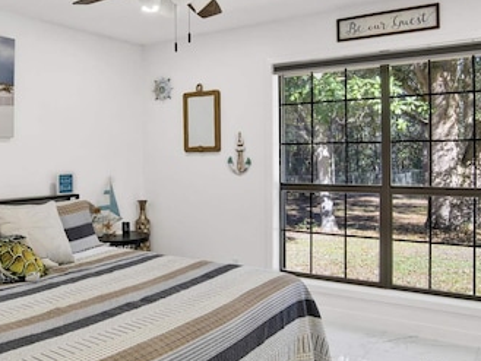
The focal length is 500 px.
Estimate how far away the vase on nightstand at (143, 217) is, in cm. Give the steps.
Edge pixels: (142, 199), (142, 233)
Actual size ≈ 34.5 cm
Apparent size = 233 - 199 = 34 px
Distance from the camera = focal length · actual size / apparent size = 500 · 34.5 / 34 = 507.4 cm
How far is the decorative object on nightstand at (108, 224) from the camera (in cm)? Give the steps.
Edge pixels: (92, 221), (121, 221)
Actual size ≈ 26.2 cm
Apparent size = 121 - 92 = 29 px
Distance from the camera = focal length · actual size / apparent size = 500 · 26.2 / 29 = 451.7 cm
